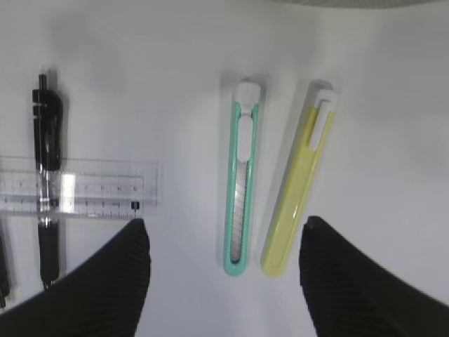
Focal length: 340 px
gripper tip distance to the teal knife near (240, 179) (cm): 10.5
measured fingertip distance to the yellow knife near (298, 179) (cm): 11.1
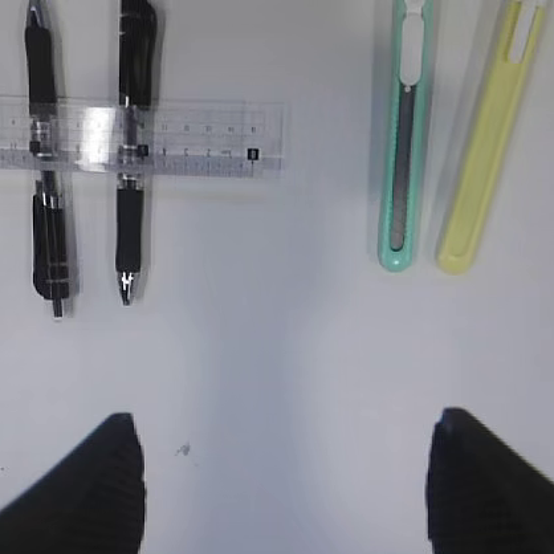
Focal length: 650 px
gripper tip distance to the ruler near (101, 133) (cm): 22.0
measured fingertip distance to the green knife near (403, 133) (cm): 19.6
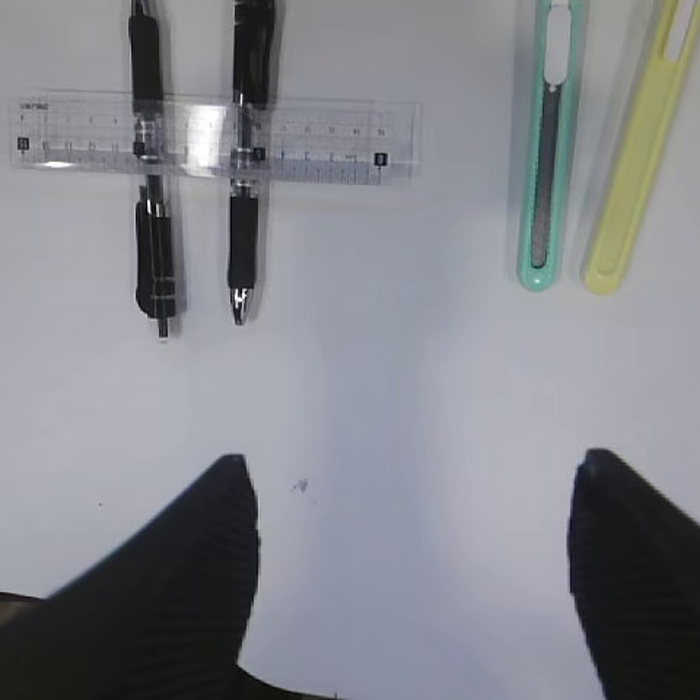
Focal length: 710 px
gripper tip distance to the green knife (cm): 19.5
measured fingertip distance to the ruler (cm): 22.0
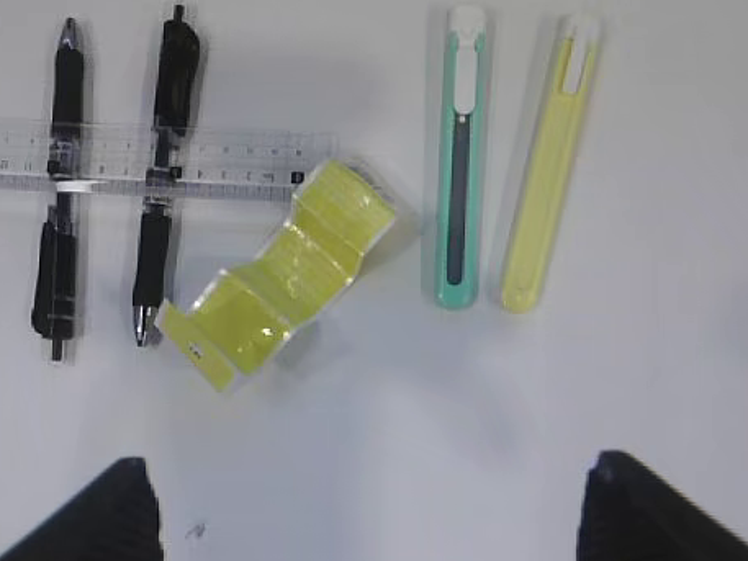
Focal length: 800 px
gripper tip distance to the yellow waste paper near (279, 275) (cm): 21.7
